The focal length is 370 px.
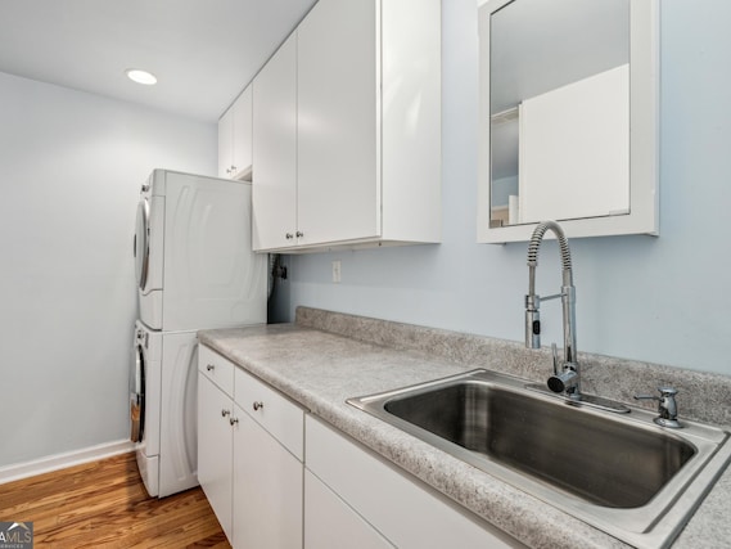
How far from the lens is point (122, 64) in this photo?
2.11m

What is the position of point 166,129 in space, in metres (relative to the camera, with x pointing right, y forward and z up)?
(-1.46, 2.73, 1.07)

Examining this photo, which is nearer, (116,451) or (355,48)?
(355,48)

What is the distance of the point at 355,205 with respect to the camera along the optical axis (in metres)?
1.35

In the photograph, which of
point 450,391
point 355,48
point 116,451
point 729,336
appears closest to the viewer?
point 729,336

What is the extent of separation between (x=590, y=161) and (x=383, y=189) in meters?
0.60

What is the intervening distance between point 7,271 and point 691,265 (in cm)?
320

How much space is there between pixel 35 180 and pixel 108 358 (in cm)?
121

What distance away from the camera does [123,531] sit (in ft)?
5.74

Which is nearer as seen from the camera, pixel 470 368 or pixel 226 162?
pixel 470 368

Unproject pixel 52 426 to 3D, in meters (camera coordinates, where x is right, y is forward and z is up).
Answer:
(-1.98, 2.33, -0.96)

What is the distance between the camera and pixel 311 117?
1.59m

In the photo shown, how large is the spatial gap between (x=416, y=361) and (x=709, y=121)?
1003 millimetres

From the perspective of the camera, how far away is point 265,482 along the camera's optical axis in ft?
3.96

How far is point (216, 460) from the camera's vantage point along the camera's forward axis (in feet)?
5.47

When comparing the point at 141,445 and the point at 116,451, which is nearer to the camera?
the point at 141,445

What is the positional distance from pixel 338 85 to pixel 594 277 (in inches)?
43.3

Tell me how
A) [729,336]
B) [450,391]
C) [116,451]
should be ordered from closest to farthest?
[729,336]
[450,391]
[116,451]

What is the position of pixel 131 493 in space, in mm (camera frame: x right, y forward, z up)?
(-1299, 2058, -1212)

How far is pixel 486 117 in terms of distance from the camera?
3.96 ft

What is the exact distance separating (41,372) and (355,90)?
256cm

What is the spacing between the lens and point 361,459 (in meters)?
0.79

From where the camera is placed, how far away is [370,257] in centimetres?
180
